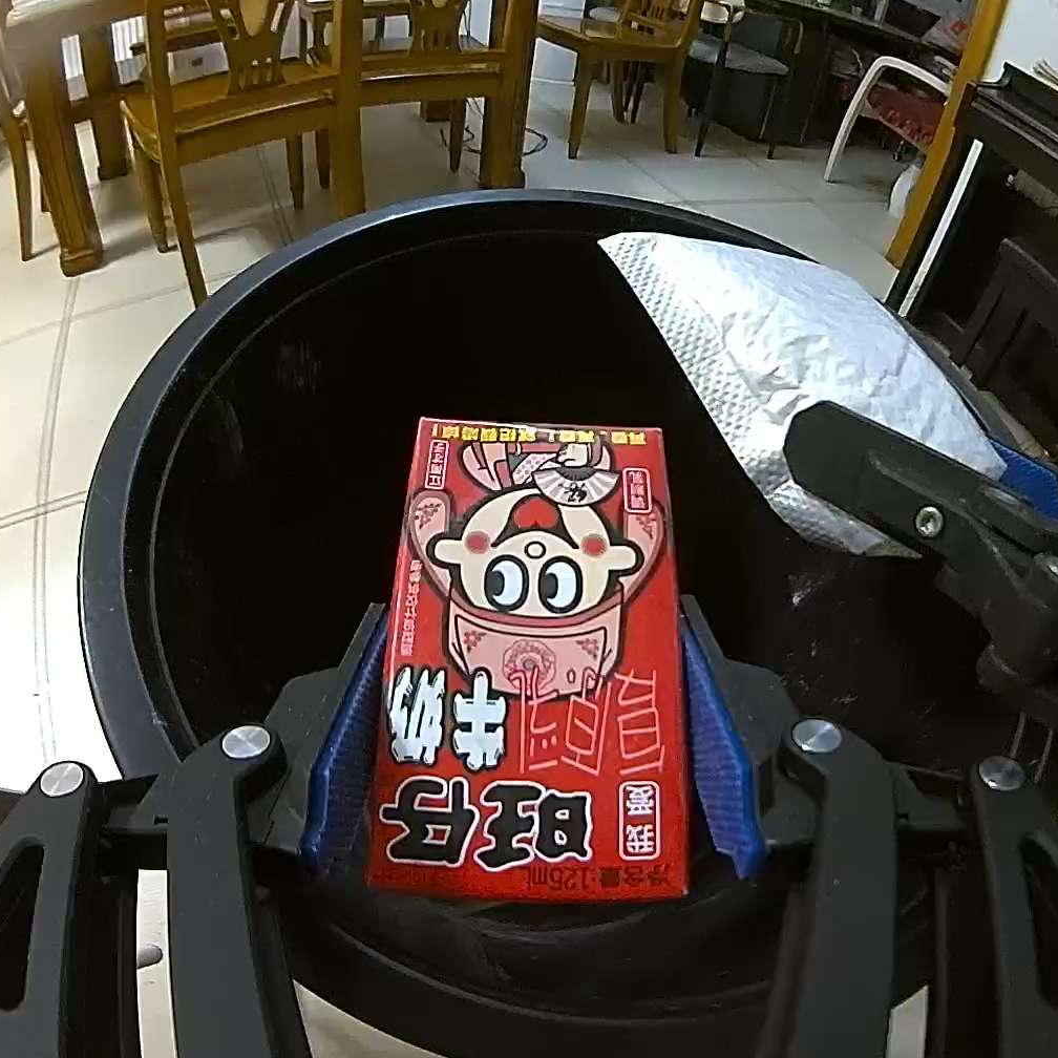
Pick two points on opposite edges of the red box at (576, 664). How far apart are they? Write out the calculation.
Real size ~ 4.8 cm
Endpoints: (384, 655), (681, 669)
Size in pixels = sqrt((681 - 384)**2 + (669 - 655)**2) = 297 px
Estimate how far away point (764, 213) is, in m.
2.037
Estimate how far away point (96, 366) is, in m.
1.163
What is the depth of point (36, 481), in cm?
95.0
